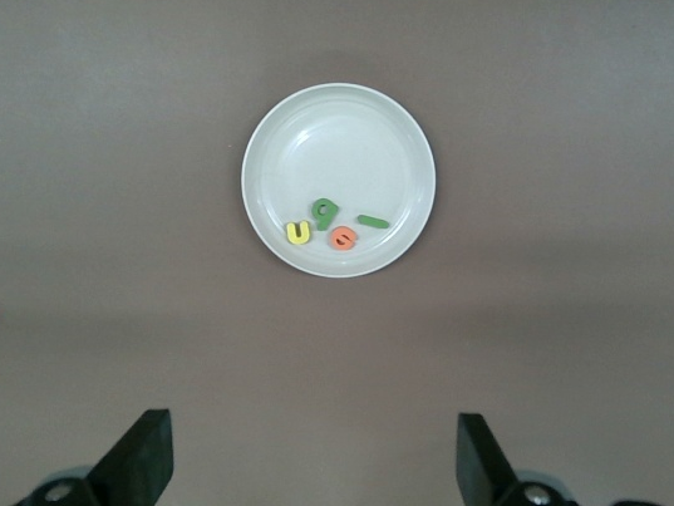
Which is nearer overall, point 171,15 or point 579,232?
point 171,15

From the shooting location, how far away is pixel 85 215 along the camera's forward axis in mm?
533

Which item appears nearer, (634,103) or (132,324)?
(634,103)

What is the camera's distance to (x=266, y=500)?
1.999 ft

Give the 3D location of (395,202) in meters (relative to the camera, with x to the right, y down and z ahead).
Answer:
(0.063, -0.054, 0.520)

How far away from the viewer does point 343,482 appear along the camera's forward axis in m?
0.600

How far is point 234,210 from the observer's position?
529 millimetres

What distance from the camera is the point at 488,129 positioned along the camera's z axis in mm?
503

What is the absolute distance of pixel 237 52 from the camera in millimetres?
492

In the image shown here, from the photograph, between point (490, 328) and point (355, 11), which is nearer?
point (355, 11)

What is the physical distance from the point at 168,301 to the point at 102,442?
20.4 cm

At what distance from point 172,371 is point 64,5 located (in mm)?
403

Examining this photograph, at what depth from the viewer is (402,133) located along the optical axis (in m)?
0.496

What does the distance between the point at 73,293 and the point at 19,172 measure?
141mm

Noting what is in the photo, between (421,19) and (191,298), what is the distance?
0.385m

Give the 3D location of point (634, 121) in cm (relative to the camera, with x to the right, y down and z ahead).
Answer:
(31.4, -13.9, 49.7)

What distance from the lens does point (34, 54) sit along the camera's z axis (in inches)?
19.56

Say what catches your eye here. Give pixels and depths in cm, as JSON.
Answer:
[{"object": "beige plate", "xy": [285, 119], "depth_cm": 49.8}]
